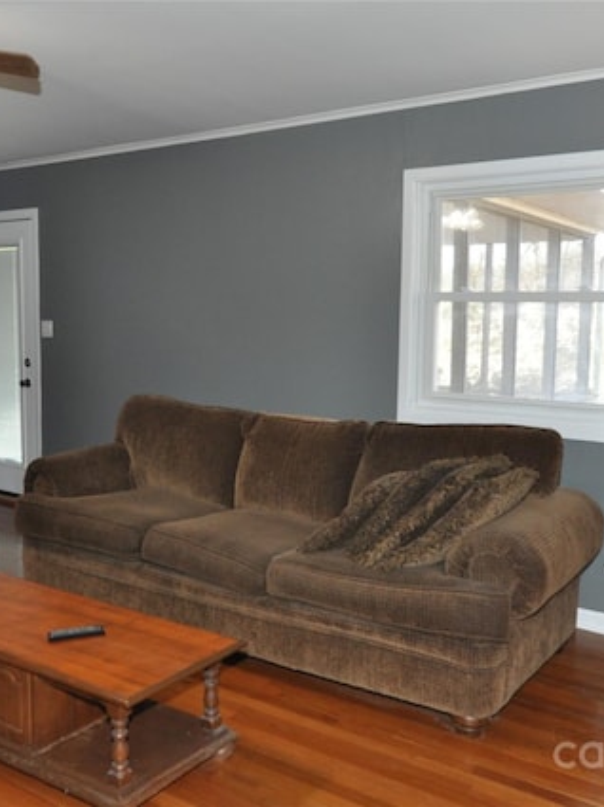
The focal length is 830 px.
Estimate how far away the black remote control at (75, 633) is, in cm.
243.2
